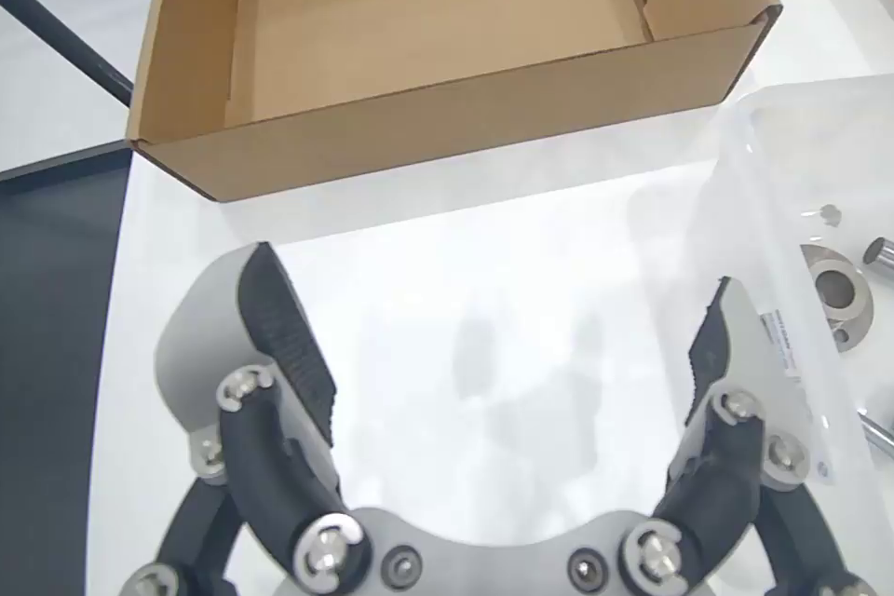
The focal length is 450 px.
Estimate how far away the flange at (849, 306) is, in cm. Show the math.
Physical size ≈ 4.7 cm
Endpoints: (828, 248), (861, 340)
Apparent size = √((861 - 828)² + (340 - 248)²) = 98 px
Depth = focal length × physical size / apparent size = 450 × 4.7 / 98 = 21.6 cm
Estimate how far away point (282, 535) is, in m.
0.066
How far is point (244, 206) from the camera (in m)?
0.278
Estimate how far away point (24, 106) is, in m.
0.852
